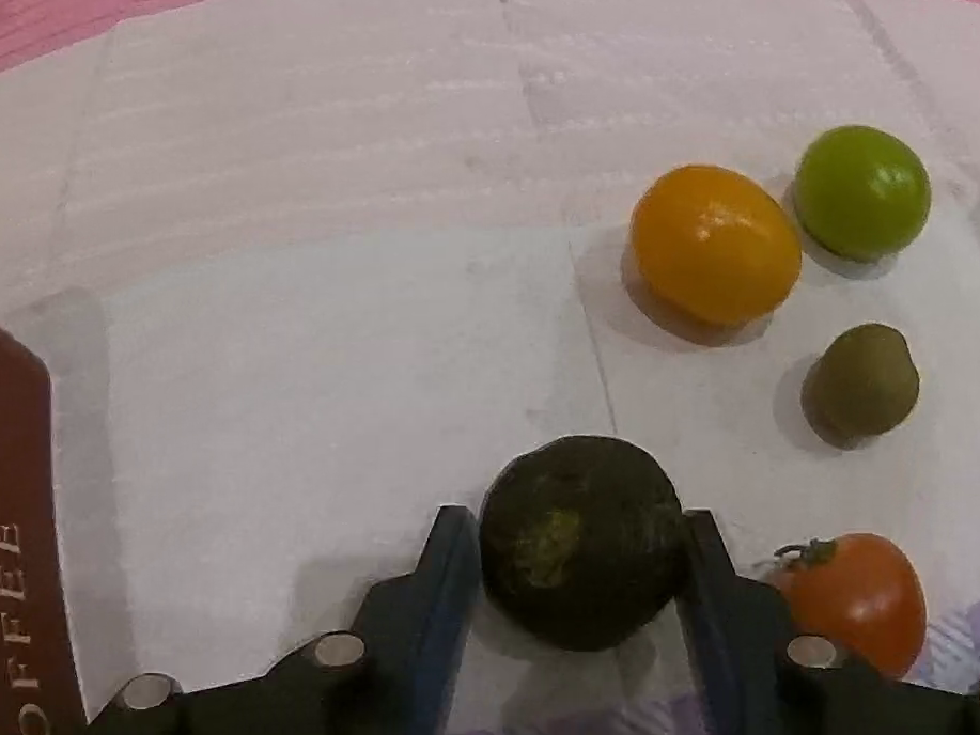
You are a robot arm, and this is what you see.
Compare the green fruit @ (862,187) with the dark fruit @ (582,529): which one is closer to the camera?
dark fruit
need width of the dark fruit @ (582,529)
Use centimetres. No need to be exact. Digits only.
4
Distance from the dark fruit @ (582,529) to the green fruit @ (862,187) in centimetres? No need to be exact. Digits only.
10
